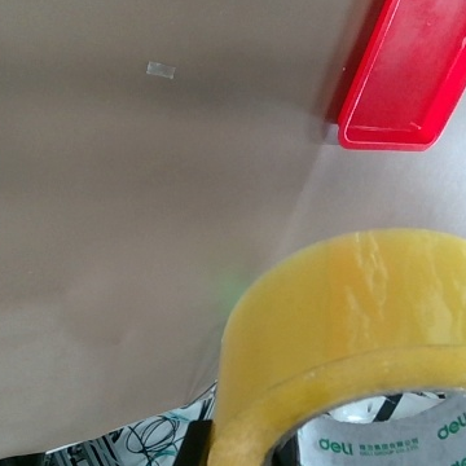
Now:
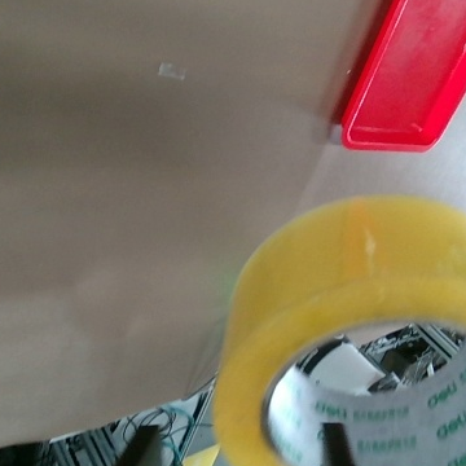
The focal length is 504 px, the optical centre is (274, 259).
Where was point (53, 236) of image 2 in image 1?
[42, 242]
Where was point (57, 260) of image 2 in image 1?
[47, 267]
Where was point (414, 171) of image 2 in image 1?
[414, 171]
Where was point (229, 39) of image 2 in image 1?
[219, 36]
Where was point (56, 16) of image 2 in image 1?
[37, 13]
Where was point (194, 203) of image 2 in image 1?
[188, 206]
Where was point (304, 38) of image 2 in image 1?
[297, 34]
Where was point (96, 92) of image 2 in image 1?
[82, 92]
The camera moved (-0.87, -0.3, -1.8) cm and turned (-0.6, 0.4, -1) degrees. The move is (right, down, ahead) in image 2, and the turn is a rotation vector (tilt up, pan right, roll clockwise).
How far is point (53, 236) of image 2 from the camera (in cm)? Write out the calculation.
In image 1: (42, 242)
Lens distortion: small
Without the rotation = (42, 242) rotated by (0.6, -0.4, 1) degrees = (38, 233)
Disparity in x = 38 - 53 = -15 px
Pixels from centre = 38 - 274 = -236 px
Depth = (focal length * move right - pixels from centre * move ahead) / disparity = (504 * (-0.87) - (-236) * (-1.8)) / (-15) = (-438.48 - 424.8) / (-15) = -863.28 / (-15) = 57.6 cm
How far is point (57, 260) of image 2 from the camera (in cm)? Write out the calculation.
In image 1: (47, 267)
Lens distortion: small
Without the rotation = (47, 267) rotated by (0.6, -0.4, 1) degrees = (43, 258)
Disparity in x = 43 - 57 = -14 px
Pixels from centre = 43 - 274 = -231 px
Depth = (focal length * move right - pixels from centre * move ahead) / disparity = (504 * (-0.87) - (-231) * (-1.8)) / (-14) = (-438.48 - 415.8) / (-14) = -854.28 / (-14) = 61.0 cm
